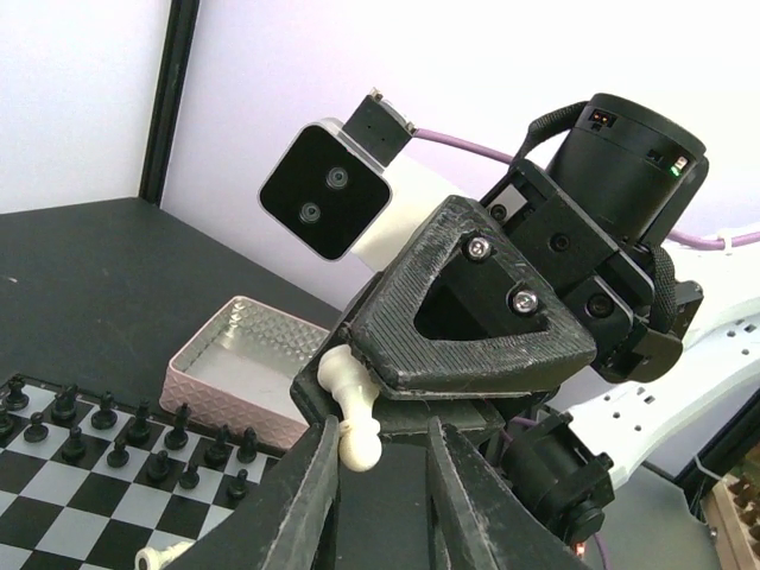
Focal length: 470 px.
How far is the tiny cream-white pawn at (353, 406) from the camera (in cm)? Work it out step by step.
Real size ~ 2.5 cm
Edges: (337, 347), (371, 467)
Apparent size = sqrt((371 - 337)**2 + (467 - 347)**2) = 125 px
Depth = focal length * real size / apparent size = 470 * 2.5 / 125 = 9.4 cm
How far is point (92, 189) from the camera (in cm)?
76.7
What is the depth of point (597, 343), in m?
0.141
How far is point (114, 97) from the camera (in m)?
0.724
